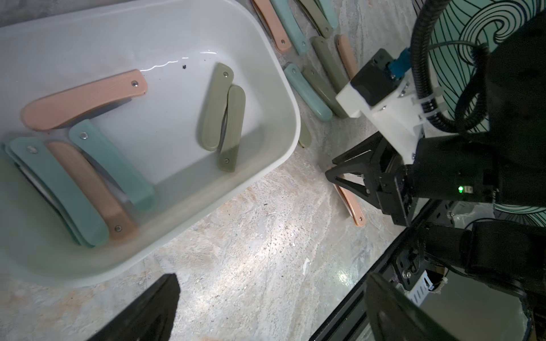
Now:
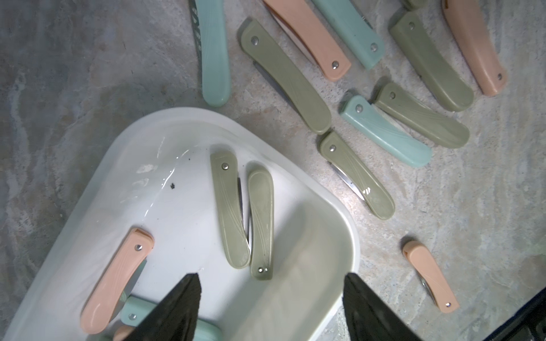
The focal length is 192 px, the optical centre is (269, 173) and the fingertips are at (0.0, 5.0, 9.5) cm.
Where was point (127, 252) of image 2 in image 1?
[122, 81]
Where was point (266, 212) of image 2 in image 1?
[238, 119]
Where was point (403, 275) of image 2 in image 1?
[315, 199]
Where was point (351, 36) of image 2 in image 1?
[292, 32]
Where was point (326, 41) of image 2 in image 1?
[279, 28]
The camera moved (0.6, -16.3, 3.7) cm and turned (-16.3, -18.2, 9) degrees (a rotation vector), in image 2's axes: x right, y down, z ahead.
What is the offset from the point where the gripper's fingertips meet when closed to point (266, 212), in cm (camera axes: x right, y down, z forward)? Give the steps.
Same point in image 1: (238, 119)
Lens distortion: small
Corrected for the turn = (238, 119) rotated by (16.3, 18.2, -9) degrees = (286, 55)
Disparity in y = 55 − 212 = -157 px
Pixels from centre = 55 − 173 = -118 px
Depth = (focal length × move down − pixels from centre × move ahead) ÷ disparity = (192 × (-16.3) − (-118) × 3.7) ÷ (-157) = (-3129.6 − (-436.6)) ÷ (-157) = -2693 ÷ (-157) = 17.2 cm
Right of the camera ≈ -0.3 cm
Down from the camera ≈ 3.3 cm
From the fingertips = (right, down, depth) − fingertips = (-0.3, 3.3, 17.2) − (0.0, 5.0, 9.5) = (-0.3, -1.7, 7.7) cm
Between the fingers? no
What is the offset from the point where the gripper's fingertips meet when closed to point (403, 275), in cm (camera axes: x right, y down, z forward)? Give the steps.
Same point in image 1: (315, 199)
Lens distortion: small
Corrected for the turn = (315, 199) rotated by (16.3, 18.2, -9) degrees = (388, 129)
Disparity in y = 129 − 275 = -146 px
Pixels from centre = 129 − 173 = -44 px
Depth = (focal length × move down − pixels from centre × move ahead) ÷ disparity = (192 × (-16.3) − (-44) × 3.7) ÷ (-146) = (-3129.6 − (-162.8)) ÷ (-146) = -2966.8 ÷ (-146) = 20.3 cm
Right of the camera ≈ 14.3 cm
Down from the camera ≈ 10.1 cm
From the fingertips = (right, down, depth) − fingertips = (14.3, 10.1, 20.3) − (0.0, 5.0, 9.5) = (14.3, 5.1, 10.8) cm
Between the fingers? no
